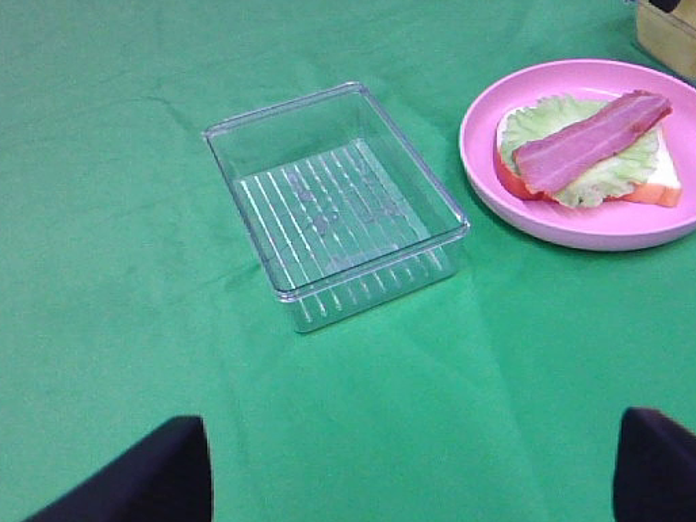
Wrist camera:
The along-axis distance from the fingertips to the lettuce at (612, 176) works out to 0.384 m.
